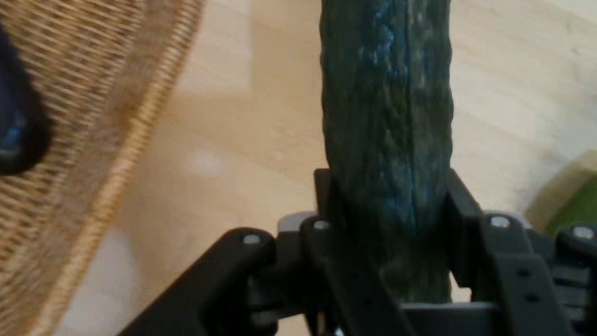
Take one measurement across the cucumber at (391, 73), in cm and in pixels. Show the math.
Real span ≈ 3.1 cm
Edges: (322, 73), (447, 74)
Span in the image = √((447 − 322)² + (74 − 73)²) = 125 px
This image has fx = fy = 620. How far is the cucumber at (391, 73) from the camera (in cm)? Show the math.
Depth = focal length × real span / span in the image = 620 × 3.1 / 125 = 15.4 cm
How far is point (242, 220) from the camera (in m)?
0.34
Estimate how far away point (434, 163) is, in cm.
15.3
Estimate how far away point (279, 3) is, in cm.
35.5
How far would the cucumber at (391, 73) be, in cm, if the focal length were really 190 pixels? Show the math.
Depth = focal length × real span / span in the image = 190 × 3.1 / 125 = 4.7 cm
